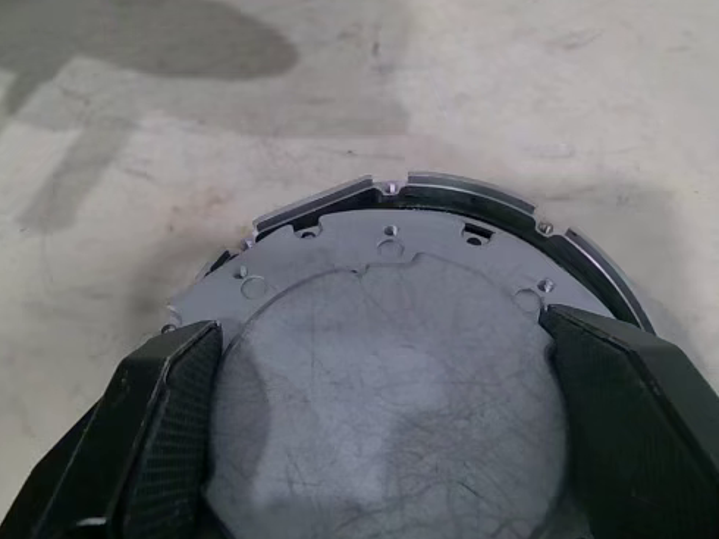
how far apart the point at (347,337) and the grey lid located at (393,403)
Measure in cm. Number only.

1.4

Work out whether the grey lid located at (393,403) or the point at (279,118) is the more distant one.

point at (279,118)

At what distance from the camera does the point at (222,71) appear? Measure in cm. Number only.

18.1

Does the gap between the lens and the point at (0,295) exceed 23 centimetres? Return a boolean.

false

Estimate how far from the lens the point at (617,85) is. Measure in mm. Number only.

170

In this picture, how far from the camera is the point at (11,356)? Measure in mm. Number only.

135

